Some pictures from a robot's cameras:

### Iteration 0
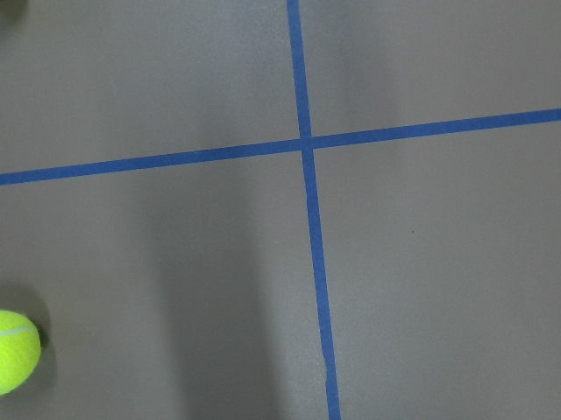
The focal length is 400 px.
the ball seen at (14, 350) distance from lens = 316 millimeters.

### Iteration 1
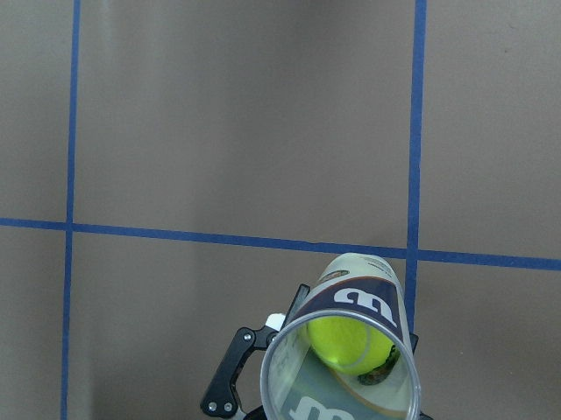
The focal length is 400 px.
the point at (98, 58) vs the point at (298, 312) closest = The point at (298, 312).
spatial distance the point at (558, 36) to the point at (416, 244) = 217 millimeters.
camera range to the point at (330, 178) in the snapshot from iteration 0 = 346 millimeters.
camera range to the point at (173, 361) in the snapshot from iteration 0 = 358 millimeters.
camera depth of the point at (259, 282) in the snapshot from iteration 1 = 425 millimeters.
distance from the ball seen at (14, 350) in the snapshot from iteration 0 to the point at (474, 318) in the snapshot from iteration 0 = 375 millimeters.
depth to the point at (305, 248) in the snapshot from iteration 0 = 349 millimeters.
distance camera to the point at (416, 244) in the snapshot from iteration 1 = 381 millimeters.
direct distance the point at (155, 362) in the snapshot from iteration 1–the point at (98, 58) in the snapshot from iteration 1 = 363 millimeters.
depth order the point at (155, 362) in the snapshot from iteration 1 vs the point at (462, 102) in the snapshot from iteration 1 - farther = The point at (155, 362) in the snapshot from iteration 1.
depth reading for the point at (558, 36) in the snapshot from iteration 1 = 346 millimeters.
